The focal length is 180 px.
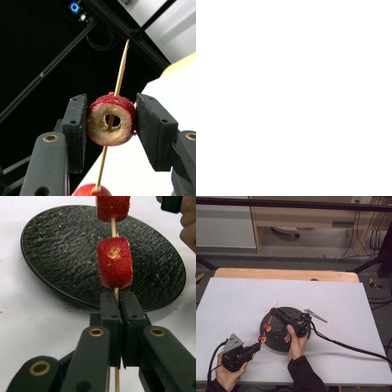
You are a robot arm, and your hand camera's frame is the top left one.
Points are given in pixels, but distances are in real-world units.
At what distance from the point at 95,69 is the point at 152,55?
1.547ft

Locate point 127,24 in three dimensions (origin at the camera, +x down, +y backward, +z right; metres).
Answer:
(-0.572, -1.386, 0.233)

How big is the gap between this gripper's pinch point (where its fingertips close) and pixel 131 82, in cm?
142.5

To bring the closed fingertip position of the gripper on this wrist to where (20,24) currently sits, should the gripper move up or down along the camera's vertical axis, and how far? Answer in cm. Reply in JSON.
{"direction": "up", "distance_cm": 53.3}

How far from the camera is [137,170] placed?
0.295 metres

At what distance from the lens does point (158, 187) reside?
0.230 metres

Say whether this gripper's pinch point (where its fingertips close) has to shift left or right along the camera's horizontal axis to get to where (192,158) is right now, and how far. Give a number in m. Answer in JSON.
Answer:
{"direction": "right", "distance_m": 0.021}

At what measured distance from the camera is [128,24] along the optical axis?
4.603 ft

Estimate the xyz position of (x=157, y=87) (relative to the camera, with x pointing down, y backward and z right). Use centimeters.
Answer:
(-2.8, -49.2, 16.4)

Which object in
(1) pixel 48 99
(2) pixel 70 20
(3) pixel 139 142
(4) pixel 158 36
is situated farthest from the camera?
(4) pixel 158 36

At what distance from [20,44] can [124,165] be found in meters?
1.188

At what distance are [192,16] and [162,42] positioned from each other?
0.328m

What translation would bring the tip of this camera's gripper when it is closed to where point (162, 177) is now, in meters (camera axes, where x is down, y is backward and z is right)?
(0.100, -0.125, 0.079)

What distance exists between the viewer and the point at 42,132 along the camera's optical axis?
1.219 m

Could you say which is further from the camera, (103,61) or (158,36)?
(158,36)

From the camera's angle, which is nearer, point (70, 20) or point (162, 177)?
point (162, 177)

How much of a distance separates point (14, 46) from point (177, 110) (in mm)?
1212

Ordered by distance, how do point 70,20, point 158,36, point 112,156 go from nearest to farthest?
point 112,156 < point 70,20 < point 158,36

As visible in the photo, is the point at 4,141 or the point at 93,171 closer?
the point at 93,171

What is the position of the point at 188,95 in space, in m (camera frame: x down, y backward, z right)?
(-0.005, -0.330, 0.169)

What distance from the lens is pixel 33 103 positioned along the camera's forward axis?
3.988 feet

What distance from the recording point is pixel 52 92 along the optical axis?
4.182 feet

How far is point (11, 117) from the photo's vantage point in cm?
115.1

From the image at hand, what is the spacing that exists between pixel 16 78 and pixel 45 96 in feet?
0.733

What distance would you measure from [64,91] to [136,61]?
0.662 meters

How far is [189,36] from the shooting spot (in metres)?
1.426

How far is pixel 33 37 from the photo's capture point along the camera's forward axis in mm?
1277
